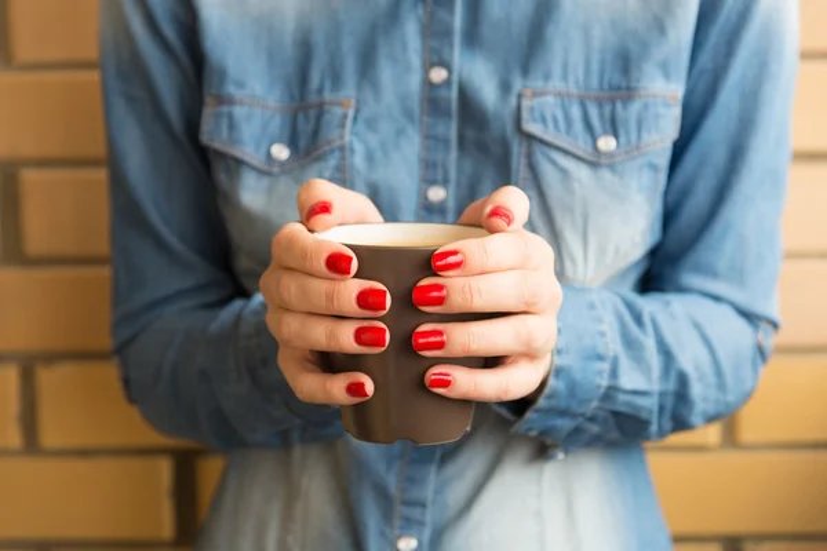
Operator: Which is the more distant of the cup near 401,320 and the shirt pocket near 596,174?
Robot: shirt pocket
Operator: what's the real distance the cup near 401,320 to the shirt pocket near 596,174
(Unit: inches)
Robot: 10.2
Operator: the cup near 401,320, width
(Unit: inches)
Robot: 3.9
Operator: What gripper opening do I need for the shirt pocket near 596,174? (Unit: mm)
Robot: 102
